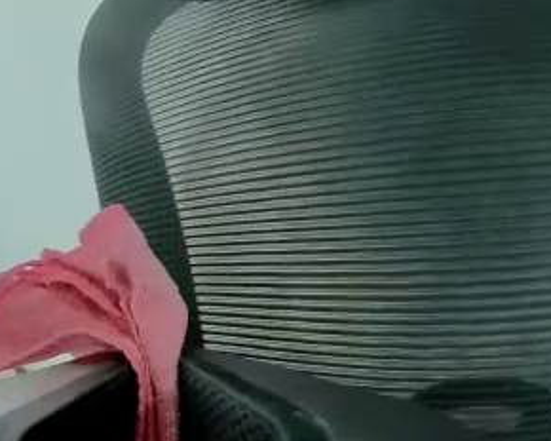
What is the true 3D distance from the spot at pixel (19, 350) to the spot at pixel (202, 172)? (in m)
0.127 metres.
What's the depth to the spot at pixel (19, 350)? (in m)
0.076 metres.
Given 0.3 metres, is the spot at pixel (424, 101) nearer the camera than that? (Y/N)
Y.
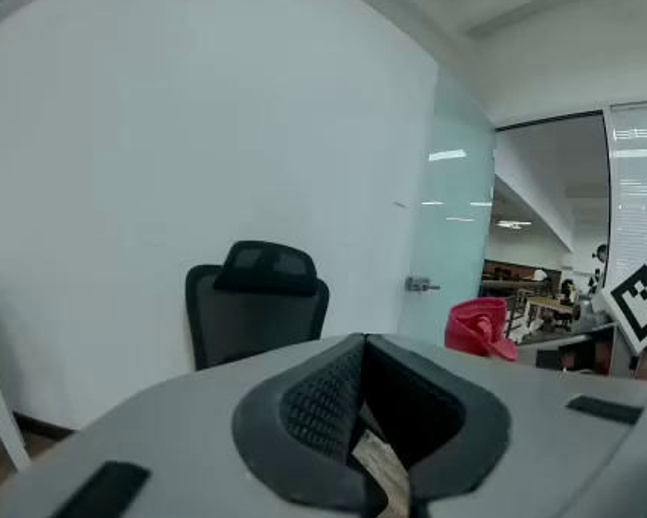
What is the true 3D distance from the spot at pixel (463, 243) to the spot at pixel (550, 215)? (in m)
3.297 metres.
What's the depth to the spot at pixel (463, 243)? (in m)
1.368 metres.
Given 0.4 metres, is the spot at pixel (169, 172) nearer the camera than that? (Y/N)
N.
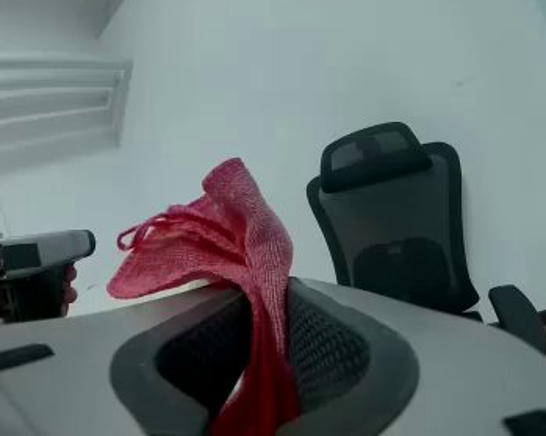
What is the true 3D distance from the spot at pixel (210, 197) to the spot at pixel (341, 67)? (in m)
0.867 metres.
What's the depth to the spot at pixel (329, 318)? (in m)
0.082 metres.
Given 2 metres, is the spot at pixel (481, 257) nearer the camera than that? (Y/N)
Y.
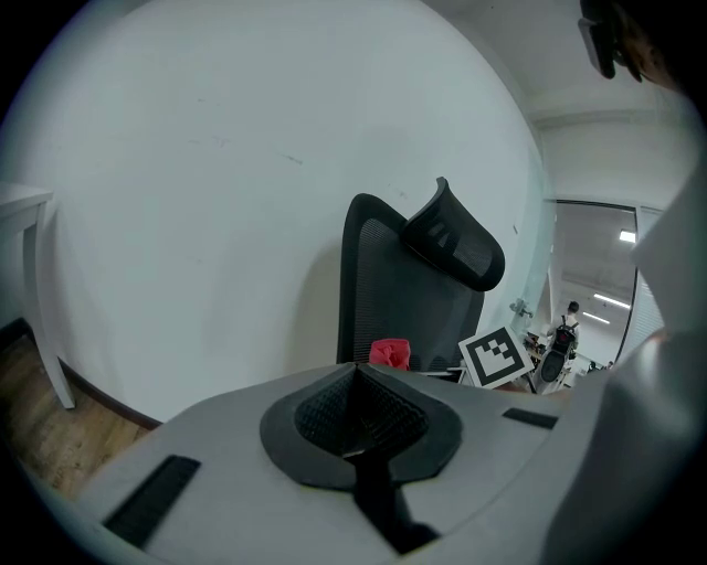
What is the true 3D distance from the spot at pixel (446, 392) to the spot at pixel (286, 164)? (in m)
0.407 metres.
What's the depth to the spot at pixel (286, 164)? (in m)
0.283 metres.
Given 0.1 metres, is the spot at pixel (249, 272) nearer the camera than that? (Y/N)
N.
